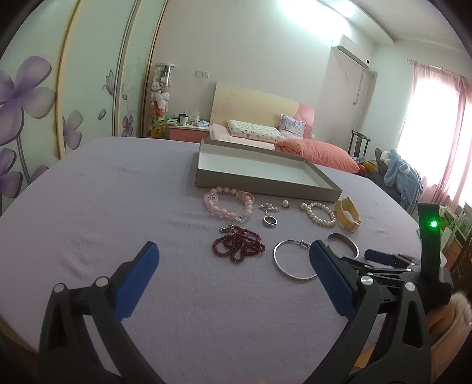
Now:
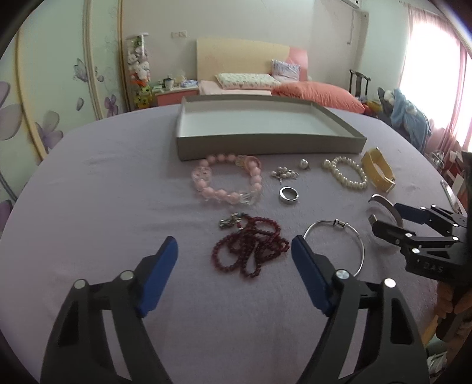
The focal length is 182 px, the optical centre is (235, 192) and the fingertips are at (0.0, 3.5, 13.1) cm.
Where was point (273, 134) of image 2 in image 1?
[266, 180]
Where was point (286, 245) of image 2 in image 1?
[262, 248]
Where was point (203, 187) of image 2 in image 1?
[212, 205]
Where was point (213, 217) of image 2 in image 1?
[215, 225]
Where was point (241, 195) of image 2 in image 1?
[236, 215]
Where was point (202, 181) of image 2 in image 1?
[211, 201]
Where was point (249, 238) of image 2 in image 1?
[238, 240]
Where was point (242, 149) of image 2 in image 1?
[242, 187]
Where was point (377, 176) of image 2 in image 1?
[344, 218]
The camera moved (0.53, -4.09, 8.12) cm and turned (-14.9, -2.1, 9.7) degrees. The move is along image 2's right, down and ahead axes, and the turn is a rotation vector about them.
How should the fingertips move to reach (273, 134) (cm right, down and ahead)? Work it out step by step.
In image 1: (266, 180)
Lens distortion: too large to triangulate
Depth ≈ 22.6 cm
Right of the camera ≈ 5.1 cm
Down from the camera ≈ -7.6 cm
Offset = (right, down, depth) - fingertips = (5.1, -7.6, 22.6) - (0.0, 3.5, 13.1) = (5.1, -11.1, 9.5) cm
Between the fingers? no
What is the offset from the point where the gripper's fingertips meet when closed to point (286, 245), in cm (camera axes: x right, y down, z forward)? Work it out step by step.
In image 1: (262, 248)
Lens distortion: small
With the camera's turn undone = (262, 248) rotated by (14.9, 2.1, -9.7) degrees = (272, 194)
Disparity in y = 194 - 245 = -51 px
Pixels from centre = 194 - 192 = 2 px
Depth = (focal length × move down - pixels from centre × move ahead) / disparity = (182 × (-4.09) - 2 × 8.12) / (-51) = (-744.38 - 16.24) / (-51) = -760.62 / (-51) = 14.9 cm
Right of the camera ≈ 4.5 cm
Down from the camera ≈ 4.6 cm
Offset = (right, down, depth) - fingertips = (4.5, 4.6, 14.9) - (0.0, 3.5, 13.1) = (4.5, 1.1, 1.8) cm
Between the fingers? maybe
